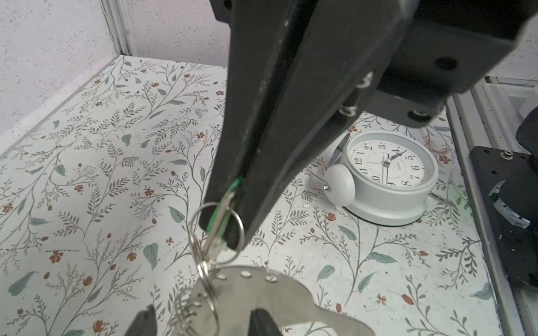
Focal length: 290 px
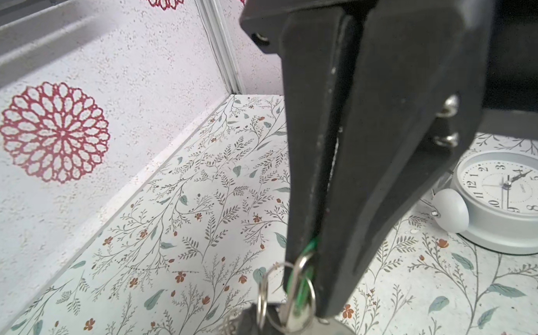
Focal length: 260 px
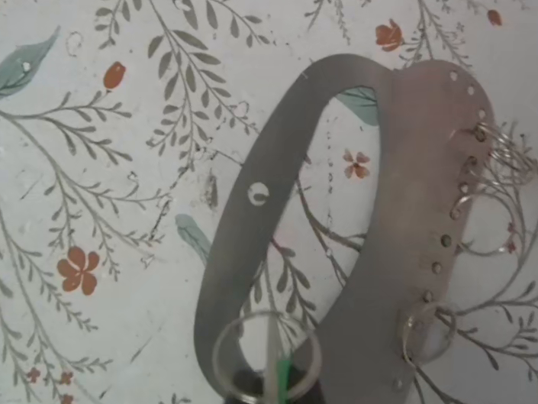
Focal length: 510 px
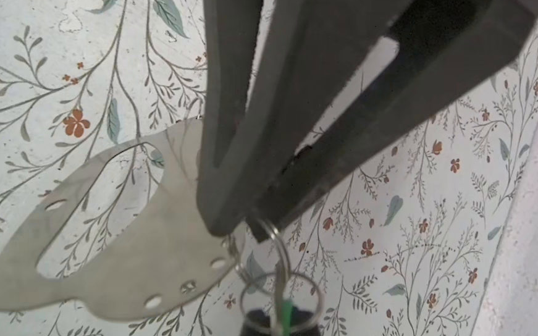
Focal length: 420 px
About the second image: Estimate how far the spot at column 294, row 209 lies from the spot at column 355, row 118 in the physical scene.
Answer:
Close to 3.0 cm.
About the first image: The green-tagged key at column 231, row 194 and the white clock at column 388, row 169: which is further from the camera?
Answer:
The white clock is deeper.
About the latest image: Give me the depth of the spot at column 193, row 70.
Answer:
Its depth is about 28.9 cm.
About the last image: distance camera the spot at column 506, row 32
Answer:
Roughly 8.2 cm.
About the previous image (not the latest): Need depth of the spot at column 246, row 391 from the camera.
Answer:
It's 18.7 cm away.
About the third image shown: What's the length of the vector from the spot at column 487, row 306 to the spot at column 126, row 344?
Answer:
My estimate is 13.1 cm.
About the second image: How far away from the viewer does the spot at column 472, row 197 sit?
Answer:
It's 29.8 cm away.
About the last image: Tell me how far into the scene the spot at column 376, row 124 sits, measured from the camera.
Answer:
Estimated at 9.2 cm.
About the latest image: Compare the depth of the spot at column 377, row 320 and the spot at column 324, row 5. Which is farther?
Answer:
The spot at column 377, row 320, it's more distant.
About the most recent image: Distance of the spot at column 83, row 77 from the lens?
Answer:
The spot at column 83, row 77 sits about 25.6 cm away.
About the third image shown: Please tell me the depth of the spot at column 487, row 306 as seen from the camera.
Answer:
20.1 cm.
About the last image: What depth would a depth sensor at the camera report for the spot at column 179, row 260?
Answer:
32.0 cm.
